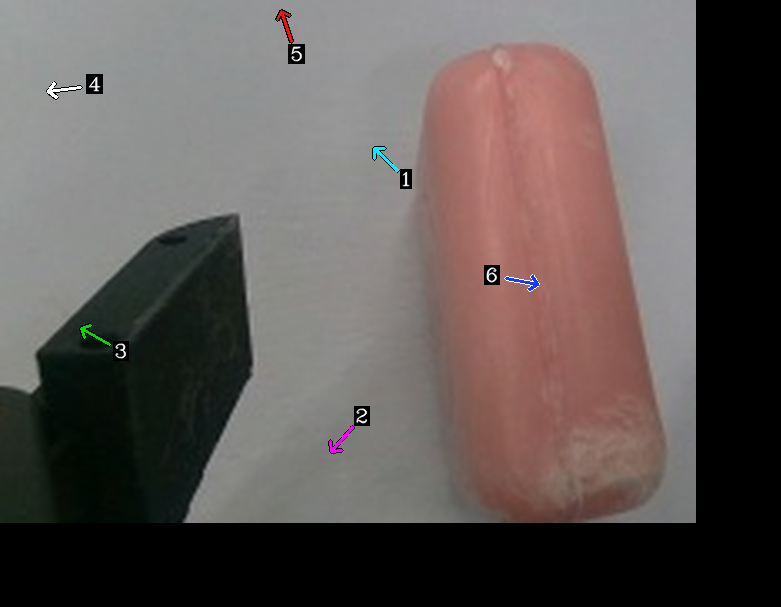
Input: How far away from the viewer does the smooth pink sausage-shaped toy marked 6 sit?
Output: about 10.7 cm
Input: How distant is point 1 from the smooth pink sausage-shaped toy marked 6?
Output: about 7.7 cm
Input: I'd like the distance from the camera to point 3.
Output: about 8.1 cm
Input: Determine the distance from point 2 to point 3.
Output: about 8.4 cm
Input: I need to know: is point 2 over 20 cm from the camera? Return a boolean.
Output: false
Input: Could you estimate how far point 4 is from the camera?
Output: about 18.4 cm
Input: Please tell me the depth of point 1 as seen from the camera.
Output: about 17.4 cm
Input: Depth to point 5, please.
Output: about 18.6 cm
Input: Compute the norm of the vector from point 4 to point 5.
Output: about 5.9 cm
